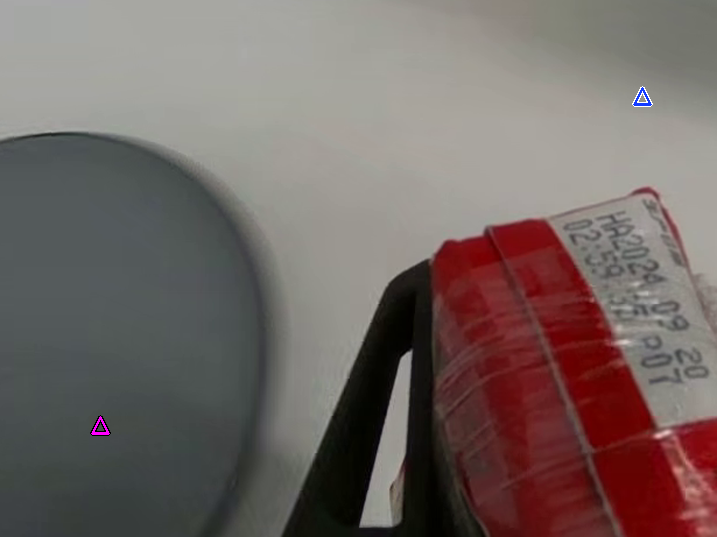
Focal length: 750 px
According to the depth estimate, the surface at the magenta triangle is 296 mm from the camera.
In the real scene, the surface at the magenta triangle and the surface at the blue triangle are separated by 255 mm, point to point.
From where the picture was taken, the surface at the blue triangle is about 313 mm away.
